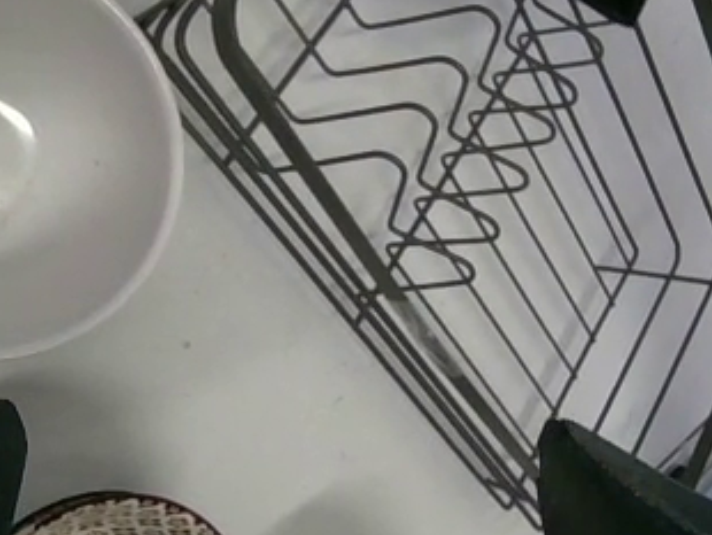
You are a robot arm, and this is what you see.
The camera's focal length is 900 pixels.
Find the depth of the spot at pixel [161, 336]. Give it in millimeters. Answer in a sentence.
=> The spot at pixel [161, 336] is at a depth of 384 mm.
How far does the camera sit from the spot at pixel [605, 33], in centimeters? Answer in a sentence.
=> The spot at pixel [605, 33] sits 61.3 cm from the camera.
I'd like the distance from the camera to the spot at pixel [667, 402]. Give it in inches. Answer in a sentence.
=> In this image, the depth of the spot at pixel [667, 402] is roughly 29.3 in.
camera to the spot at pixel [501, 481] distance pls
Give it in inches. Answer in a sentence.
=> Seen from the camera, the spot at pixel [501, 481] lies at a depth of 21.9 in.
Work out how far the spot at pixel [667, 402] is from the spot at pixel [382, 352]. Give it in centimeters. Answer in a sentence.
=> Between the spot at pixel [667, 402] and the spot at pixel [382, 352], the distance is 36.0 cm.
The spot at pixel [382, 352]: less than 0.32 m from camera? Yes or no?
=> no
